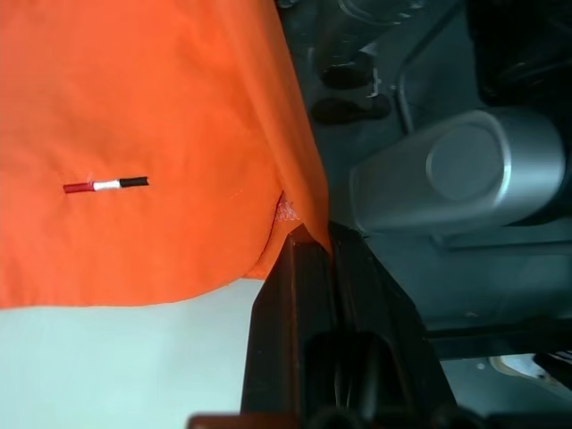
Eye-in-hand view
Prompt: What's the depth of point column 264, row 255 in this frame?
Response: 14.1 cm

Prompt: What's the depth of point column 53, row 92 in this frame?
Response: 16.7 cm

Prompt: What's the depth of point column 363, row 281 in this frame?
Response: 6.9 cm

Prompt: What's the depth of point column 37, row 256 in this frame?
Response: 16.2 cm

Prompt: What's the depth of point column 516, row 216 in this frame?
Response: 26.2 cm

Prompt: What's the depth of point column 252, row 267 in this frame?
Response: 14.3 cm

